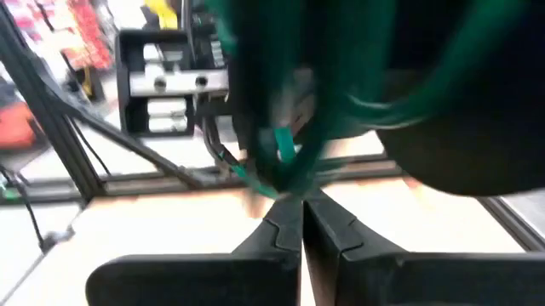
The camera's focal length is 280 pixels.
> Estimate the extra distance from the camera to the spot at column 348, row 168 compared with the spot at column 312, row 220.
roughly 47.4 cm
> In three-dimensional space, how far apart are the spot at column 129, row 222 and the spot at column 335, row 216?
roughly 52.4 cm
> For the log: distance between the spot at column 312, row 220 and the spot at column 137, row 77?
roughly 11.0 cm
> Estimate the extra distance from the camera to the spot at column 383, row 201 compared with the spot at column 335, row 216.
roughly 40.9 cm
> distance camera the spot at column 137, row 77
roughly 13.5 cm
